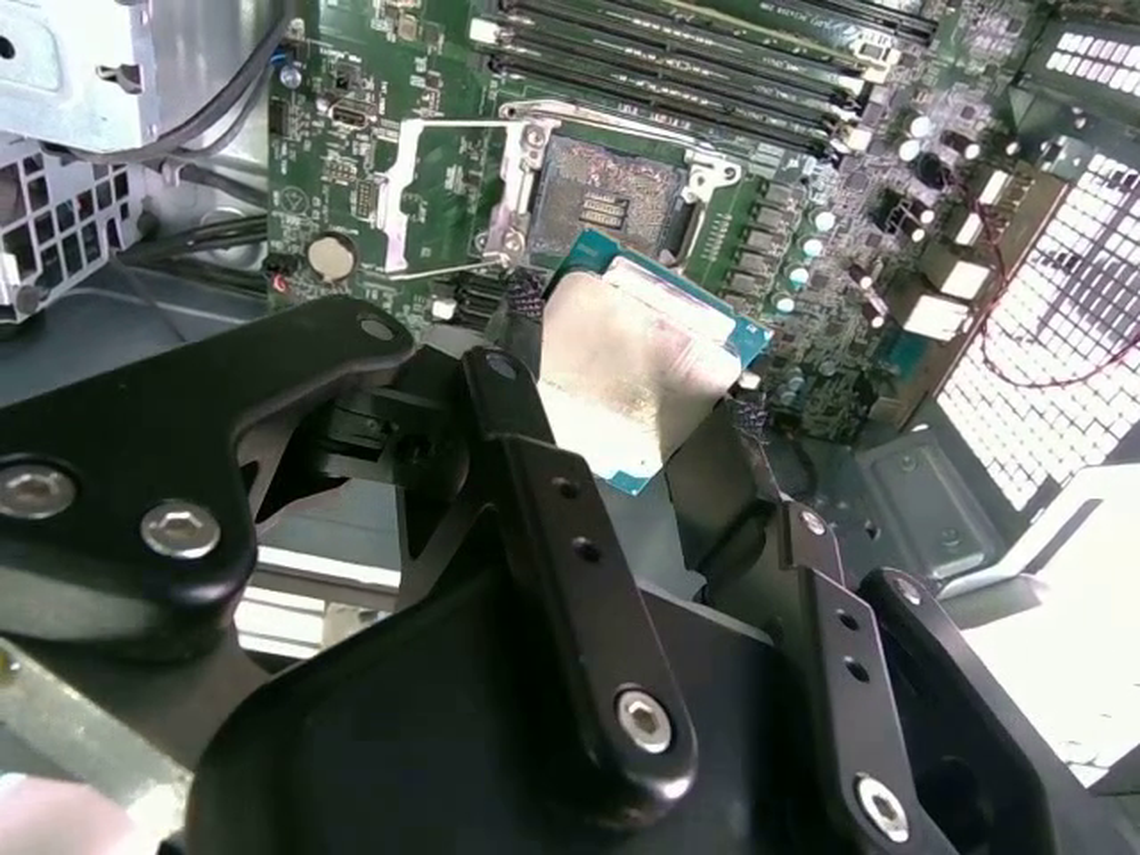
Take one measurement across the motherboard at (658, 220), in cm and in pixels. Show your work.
Real size ≈ 29.8 cm
Opposite edges: (271, 220), (959, 220)
Size in the image = 959 - 271 = 688 px
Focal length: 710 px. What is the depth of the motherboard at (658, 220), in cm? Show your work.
Distance from the camera = focal length * real size / size in the image = 710 * 29.8 / 688 = 30.8 cm
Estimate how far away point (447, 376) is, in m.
0.112
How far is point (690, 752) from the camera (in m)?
0.063
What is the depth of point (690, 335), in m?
0.142
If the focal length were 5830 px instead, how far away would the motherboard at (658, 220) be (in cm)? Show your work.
Distance from the camera = focal length * real size / size in the image = 5830 * 29.8 / 688 = 252.5 cm
